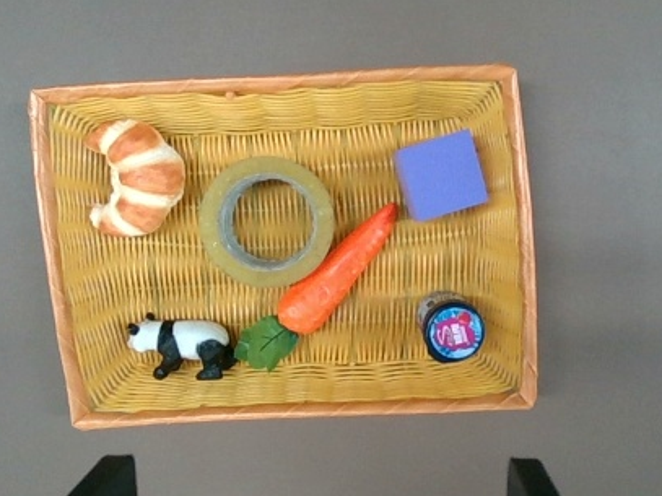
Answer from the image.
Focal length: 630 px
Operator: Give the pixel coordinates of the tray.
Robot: (373, 134)
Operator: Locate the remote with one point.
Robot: I don't see the remote anywhere in the frame.
